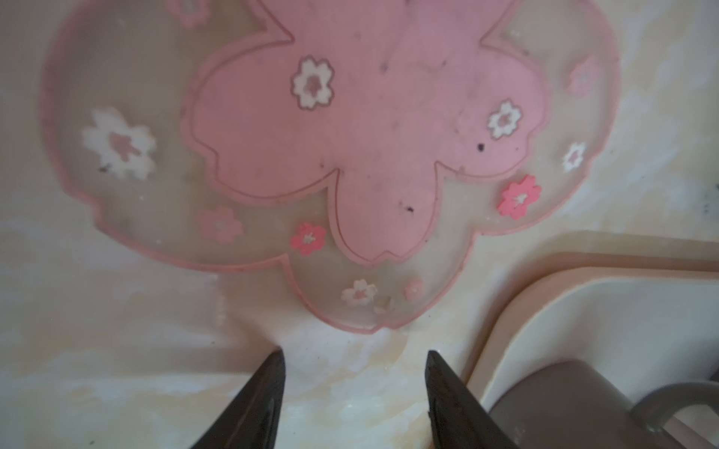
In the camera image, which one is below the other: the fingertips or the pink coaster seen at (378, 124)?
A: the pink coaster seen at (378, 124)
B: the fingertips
B: the fingertips
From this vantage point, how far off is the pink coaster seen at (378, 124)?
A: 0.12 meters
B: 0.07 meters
B: 0.07 meters
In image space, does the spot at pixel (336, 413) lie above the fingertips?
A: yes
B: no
B: no
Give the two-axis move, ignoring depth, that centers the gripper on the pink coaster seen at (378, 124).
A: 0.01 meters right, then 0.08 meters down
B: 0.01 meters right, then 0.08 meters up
B: 0.01 meters right, then 0.08 meters up
